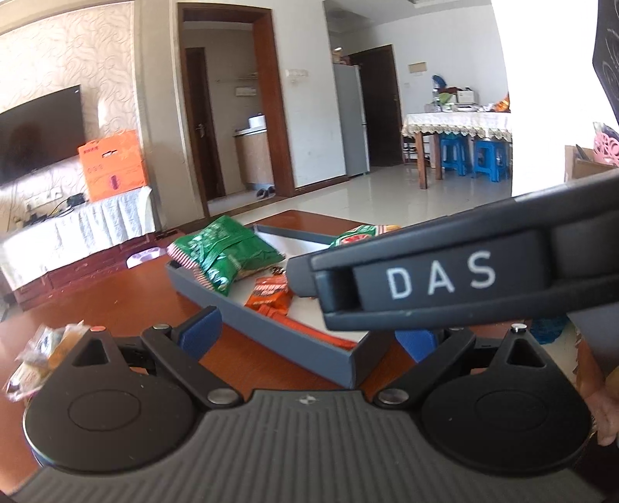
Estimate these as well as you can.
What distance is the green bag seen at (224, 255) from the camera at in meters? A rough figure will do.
0.3 m
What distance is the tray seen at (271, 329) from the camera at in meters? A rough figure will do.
0.2 m
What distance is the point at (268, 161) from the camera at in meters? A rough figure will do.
3.4 m
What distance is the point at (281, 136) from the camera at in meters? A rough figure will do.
2.9 m
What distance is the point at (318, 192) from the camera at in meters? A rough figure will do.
3.2 m
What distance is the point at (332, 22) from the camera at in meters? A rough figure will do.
4.0 m
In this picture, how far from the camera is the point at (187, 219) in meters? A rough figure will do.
2.3 m
